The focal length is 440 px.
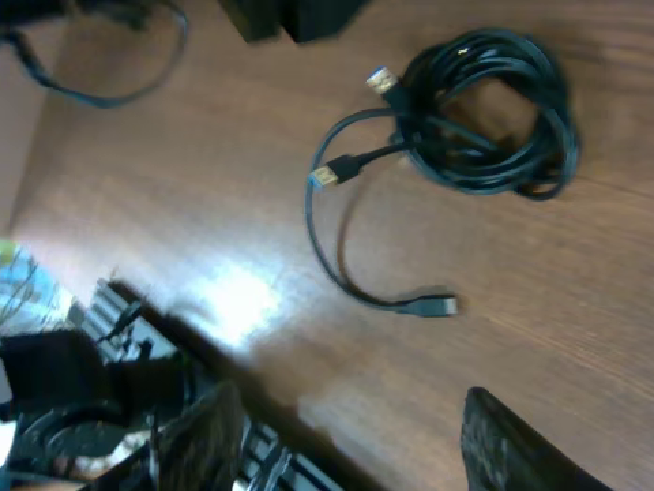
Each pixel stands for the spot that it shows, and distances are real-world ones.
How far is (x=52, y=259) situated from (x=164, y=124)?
29.0 centimetres

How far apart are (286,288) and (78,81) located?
0.535m

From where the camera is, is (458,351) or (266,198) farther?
(266,198)

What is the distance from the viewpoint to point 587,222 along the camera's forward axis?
0.257m

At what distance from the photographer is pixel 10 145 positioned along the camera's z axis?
0.734 m

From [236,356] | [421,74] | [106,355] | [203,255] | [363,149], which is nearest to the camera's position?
[421,74]

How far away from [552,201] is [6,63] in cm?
79.4

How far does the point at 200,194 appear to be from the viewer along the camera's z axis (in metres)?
0.479

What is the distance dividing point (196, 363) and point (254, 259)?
0.109 meters

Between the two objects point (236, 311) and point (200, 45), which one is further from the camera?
point (200, 45)

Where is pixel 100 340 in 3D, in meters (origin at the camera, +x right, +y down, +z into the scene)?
(-0.253, 0.106, 0.509)

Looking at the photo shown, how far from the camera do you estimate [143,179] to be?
0.546 meters

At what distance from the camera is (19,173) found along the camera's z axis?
2.480 feet

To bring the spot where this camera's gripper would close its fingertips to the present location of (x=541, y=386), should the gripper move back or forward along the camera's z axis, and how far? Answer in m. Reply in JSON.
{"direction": "forward", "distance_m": 0.166}

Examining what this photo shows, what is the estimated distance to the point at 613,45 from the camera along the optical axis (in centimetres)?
26.0

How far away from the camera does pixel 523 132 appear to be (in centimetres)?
28.6

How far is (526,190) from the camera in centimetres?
27.6

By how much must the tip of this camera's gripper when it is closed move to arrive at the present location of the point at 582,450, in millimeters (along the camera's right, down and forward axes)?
(141, 83, 149)

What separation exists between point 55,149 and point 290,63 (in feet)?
1.551

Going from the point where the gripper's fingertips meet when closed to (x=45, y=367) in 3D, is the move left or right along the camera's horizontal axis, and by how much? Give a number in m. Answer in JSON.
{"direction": "left", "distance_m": 0.200}

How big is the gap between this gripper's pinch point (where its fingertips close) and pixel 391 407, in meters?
0.242

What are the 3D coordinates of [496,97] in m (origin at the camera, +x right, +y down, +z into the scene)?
(0.118, -0.103, 0.300)

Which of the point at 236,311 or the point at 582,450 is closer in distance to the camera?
the point at 582,450

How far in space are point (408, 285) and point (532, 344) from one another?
9.3cm

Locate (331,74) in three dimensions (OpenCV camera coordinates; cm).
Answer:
(0.5, -15.2, 39.2)

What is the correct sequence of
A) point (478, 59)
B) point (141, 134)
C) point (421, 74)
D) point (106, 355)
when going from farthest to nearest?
point (141, 134)
point (106, 355)
point (421, 74)
point (478, 59)

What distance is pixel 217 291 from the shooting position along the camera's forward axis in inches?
17.49
